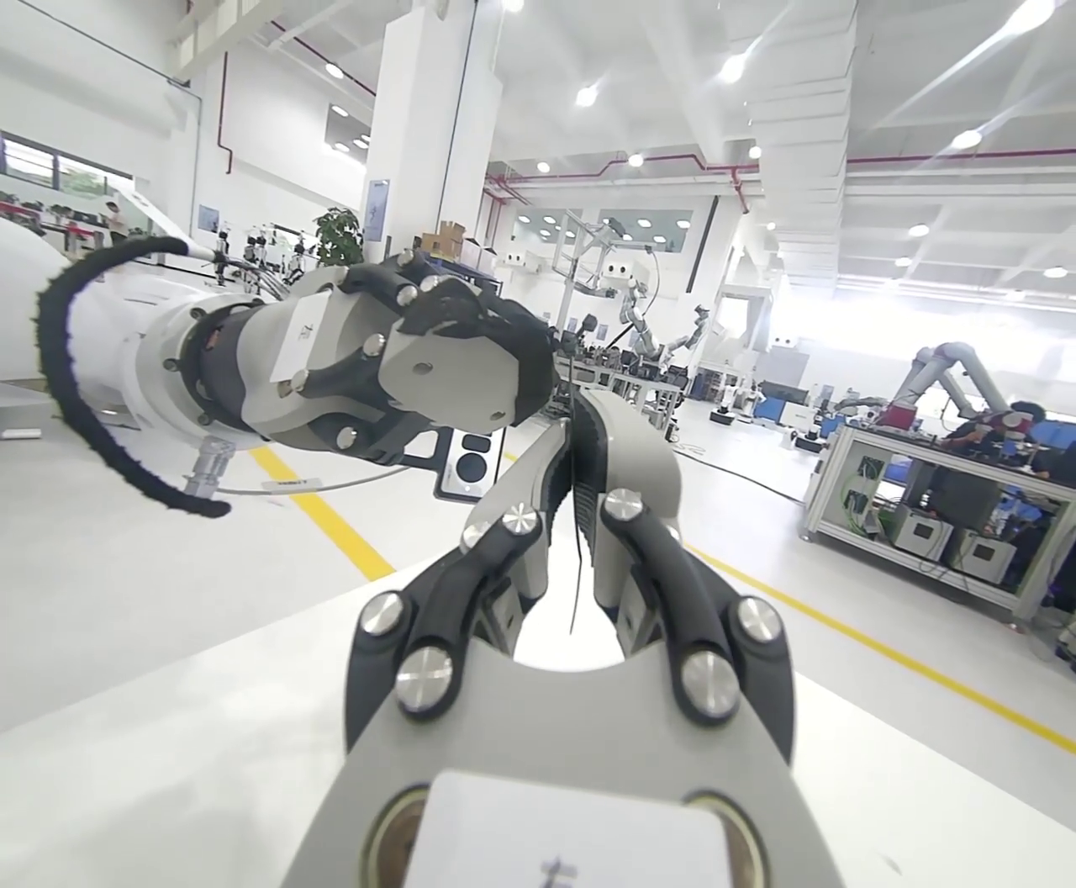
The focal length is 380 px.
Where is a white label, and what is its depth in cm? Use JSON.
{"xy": [487, 831], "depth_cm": 4.4}
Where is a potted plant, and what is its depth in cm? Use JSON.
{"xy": [338, 226], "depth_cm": 470.0}
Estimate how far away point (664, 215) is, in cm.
665.2
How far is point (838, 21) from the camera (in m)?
3.210
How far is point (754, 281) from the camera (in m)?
6.617
